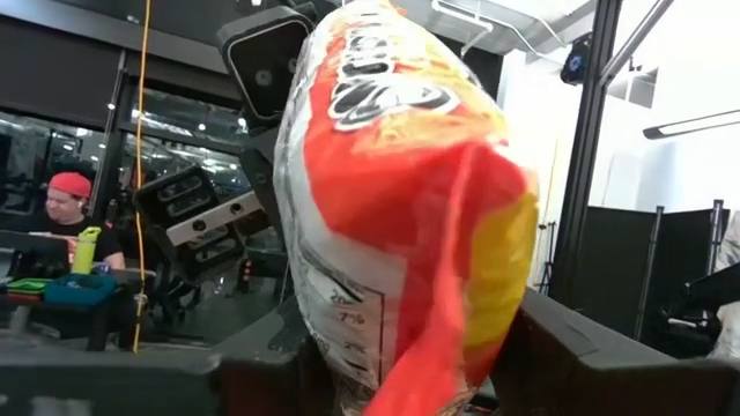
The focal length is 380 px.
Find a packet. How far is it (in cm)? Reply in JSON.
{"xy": [393, 208], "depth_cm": 5.3}
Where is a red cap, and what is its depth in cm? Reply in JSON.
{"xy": [71, 184], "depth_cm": 186.3}
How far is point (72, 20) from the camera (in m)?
2.541
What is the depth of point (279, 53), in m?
0.197
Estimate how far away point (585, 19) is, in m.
2.794
